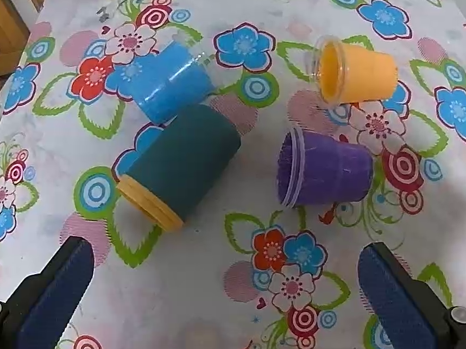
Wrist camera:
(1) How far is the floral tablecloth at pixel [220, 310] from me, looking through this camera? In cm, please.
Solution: about 26.6 cm
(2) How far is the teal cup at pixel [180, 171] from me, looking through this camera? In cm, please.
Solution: about 27.4 cm
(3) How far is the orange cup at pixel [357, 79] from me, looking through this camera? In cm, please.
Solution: about 30.5 cm
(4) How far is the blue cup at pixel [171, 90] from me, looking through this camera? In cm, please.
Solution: about 31.3 cm
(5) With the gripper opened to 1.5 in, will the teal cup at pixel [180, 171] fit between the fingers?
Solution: no
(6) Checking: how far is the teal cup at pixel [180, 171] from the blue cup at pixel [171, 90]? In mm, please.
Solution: about 85 mm
